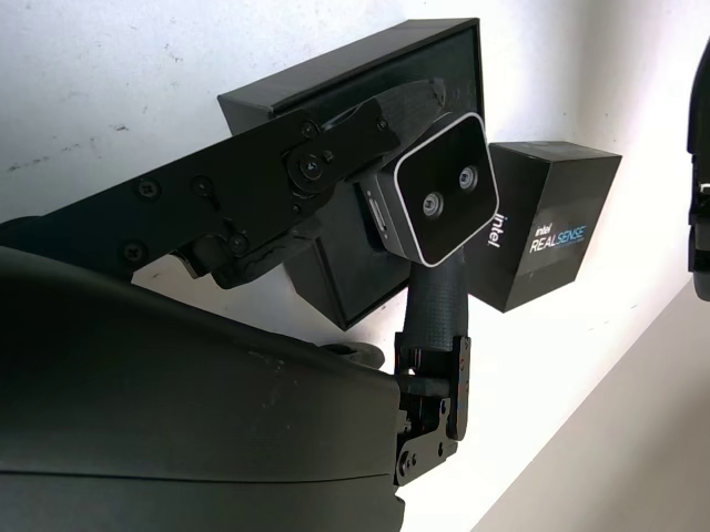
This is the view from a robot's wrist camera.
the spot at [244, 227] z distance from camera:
82 mm
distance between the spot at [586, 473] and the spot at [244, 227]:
990 mm
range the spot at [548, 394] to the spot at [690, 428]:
566 mm
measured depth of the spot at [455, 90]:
154 mm
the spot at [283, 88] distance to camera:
130 mm
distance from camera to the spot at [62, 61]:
112 mm
